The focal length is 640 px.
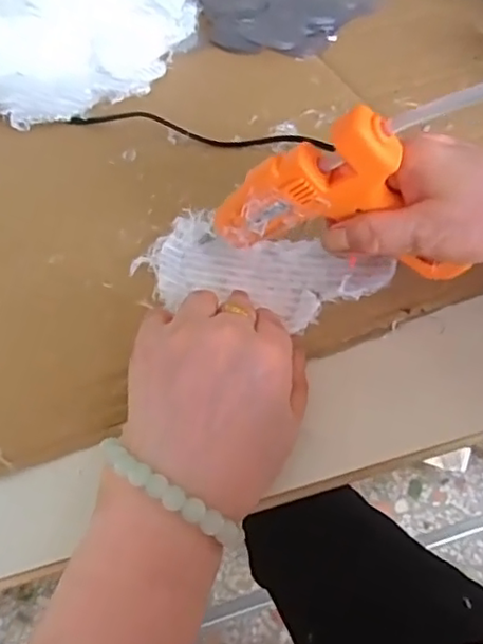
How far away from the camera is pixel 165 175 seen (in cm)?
45.1

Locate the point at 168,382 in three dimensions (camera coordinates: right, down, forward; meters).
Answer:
(-0.034, 0.027, 0.283)

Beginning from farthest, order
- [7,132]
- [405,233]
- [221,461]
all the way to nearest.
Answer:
[7,132] > [405,233] > [221,461]

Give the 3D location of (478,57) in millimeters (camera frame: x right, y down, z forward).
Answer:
(196, -223, 562)

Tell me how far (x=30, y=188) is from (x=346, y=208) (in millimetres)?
226

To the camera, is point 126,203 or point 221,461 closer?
point 221,461

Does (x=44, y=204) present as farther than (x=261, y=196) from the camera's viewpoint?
Yes

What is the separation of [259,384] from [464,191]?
137mm

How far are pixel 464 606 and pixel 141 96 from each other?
46.0cm

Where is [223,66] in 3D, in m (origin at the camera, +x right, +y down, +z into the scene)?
(-0.018, -0.217, 0.545)

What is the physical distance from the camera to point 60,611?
0.24m

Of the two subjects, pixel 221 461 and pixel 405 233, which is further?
pixel 405 233

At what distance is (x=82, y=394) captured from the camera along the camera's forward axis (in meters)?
0.34

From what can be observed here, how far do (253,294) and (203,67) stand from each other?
254 millimetres

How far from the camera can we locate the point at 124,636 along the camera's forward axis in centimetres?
23.4

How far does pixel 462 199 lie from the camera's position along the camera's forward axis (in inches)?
12.44

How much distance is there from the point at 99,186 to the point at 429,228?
0.23m

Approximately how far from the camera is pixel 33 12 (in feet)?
1.61

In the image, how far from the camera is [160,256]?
0.39 meters

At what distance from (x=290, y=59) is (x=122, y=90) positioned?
0.15 metres

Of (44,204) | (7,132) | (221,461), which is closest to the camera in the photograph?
(221,461)

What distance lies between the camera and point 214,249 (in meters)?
0.41

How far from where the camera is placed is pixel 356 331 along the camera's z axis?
14.90 inches
